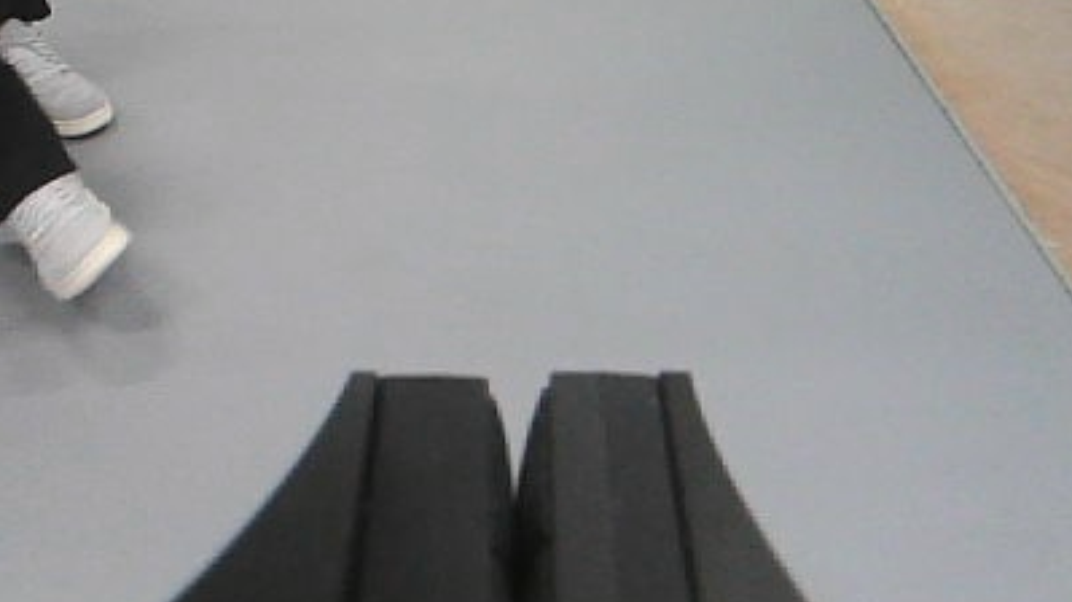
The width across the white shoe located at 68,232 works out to 0.1 m.
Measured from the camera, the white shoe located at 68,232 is 1.5 m away.
